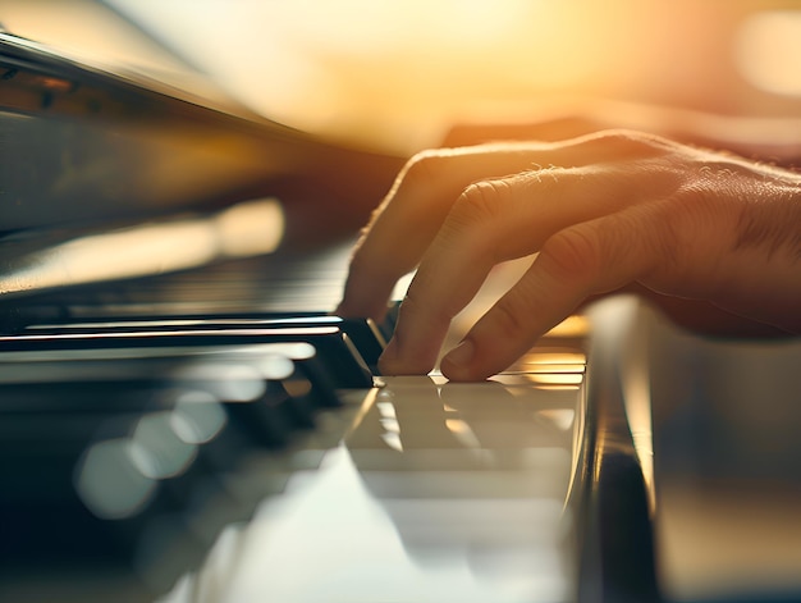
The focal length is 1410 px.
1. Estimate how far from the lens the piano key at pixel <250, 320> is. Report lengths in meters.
That's 0.371 m.
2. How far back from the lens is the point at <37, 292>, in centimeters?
It's roughly 38.1 cm from the lens.
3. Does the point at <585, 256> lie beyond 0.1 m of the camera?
yes
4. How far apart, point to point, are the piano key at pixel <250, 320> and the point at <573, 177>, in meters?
Around 0.097 m.
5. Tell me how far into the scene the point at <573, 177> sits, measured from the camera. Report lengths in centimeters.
Estimated at 38.8 cm.
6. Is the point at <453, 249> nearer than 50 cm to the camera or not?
yes
